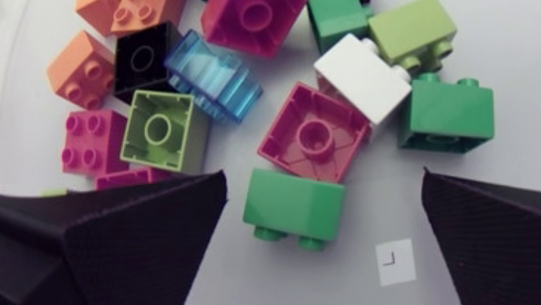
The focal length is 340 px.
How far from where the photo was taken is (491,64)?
0.130 meters

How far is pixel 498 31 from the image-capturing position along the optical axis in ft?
0.432

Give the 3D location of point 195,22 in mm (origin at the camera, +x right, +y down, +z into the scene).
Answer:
(-42, -67, 167)

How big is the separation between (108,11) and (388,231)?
7.00 inches

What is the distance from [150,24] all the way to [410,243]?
0.156m

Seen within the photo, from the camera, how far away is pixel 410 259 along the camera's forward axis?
126 millimetres

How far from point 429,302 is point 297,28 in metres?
0.140

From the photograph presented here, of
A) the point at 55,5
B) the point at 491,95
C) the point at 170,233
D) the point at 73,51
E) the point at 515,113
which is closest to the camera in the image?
the point at 170,233

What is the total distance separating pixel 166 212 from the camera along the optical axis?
7.6cm

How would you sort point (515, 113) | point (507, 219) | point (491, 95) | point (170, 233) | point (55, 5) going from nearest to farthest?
1. point (507, 219)
2. point (170, 233)
3. point (491, 95)
4. point (515, 113)
5. point (55, 5)

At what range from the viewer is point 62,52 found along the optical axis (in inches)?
5.78

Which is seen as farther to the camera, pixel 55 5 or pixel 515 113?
pixel 55 5

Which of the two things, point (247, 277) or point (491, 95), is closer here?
point (491, 95)

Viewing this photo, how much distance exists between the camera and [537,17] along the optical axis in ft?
0.417

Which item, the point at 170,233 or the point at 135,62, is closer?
the point at 170,233

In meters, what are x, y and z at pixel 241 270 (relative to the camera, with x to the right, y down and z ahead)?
(-0.014, 0.051, 0.140)

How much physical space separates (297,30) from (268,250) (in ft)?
0.338

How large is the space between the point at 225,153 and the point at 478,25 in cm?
13.8

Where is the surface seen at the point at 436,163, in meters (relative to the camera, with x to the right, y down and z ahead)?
(0.070, 0.007, 0.130)

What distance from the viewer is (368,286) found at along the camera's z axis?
0.128 meters

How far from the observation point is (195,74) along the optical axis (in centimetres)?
12.6

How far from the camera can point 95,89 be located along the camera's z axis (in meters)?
0.160

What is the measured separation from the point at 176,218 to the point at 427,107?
8.7 centimetres
